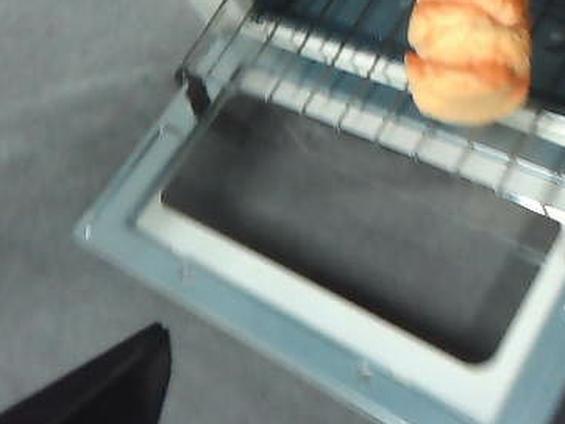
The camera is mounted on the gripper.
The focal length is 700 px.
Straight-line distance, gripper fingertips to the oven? 27.9 cm
